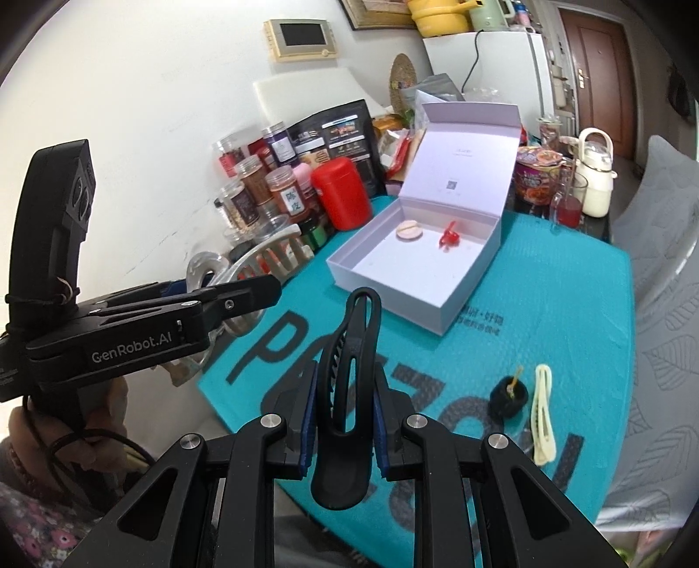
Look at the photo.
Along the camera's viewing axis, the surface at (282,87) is 0.545m out.
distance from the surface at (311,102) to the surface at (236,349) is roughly 0.664m
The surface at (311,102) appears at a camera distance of 0.602m.
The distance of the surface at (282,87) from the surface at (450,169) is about 0.497m.
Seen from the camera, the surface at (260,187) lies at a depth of 0.510m.
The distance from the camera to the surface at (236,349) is 0.460m.
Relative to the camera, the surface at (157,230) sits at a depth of 0.495m.
